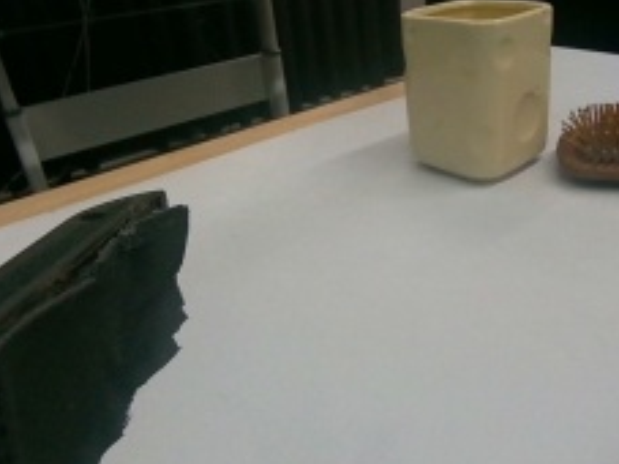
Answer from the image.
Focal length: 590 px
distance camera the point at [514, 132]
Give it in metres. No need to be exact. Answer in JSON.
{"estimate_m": 0.38}

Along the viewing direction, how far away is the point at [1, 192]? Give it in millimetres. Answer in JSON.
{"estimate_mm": 1884}

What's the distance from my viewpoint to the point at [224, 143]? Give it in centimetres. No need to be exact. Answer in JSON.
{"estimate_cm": 58}

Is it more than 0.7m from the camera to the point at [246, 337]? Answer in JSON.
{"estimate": false}

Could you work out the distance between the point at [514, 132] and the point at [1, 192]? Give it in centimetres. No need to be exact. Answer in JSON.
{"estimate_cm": 182}

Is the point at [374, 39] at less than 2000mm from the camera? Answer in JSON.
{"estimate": false}

